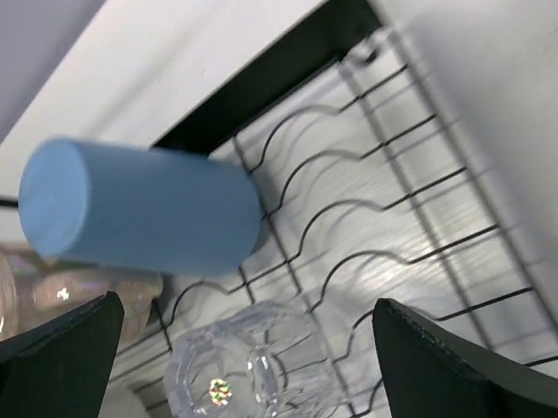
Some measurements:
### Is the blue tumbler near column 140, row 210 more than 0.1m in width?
no

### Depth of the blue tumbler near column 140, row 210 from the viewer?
0.231m

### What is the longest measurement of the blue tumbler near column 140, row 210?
0.146m

